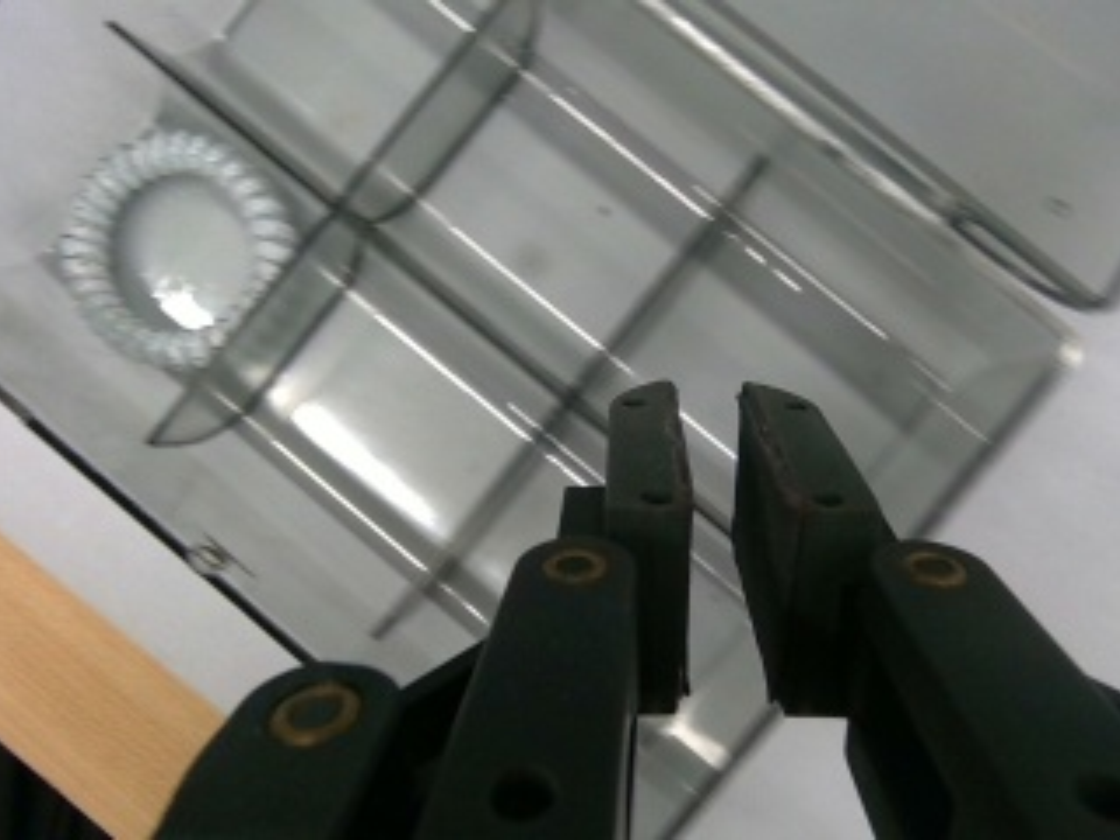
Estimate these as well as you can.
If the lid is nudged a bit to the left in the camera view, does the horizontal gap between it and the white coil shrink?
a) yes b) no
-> a)
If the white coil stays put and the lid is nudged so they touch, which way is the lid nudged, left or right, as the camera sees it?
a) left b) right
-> a)
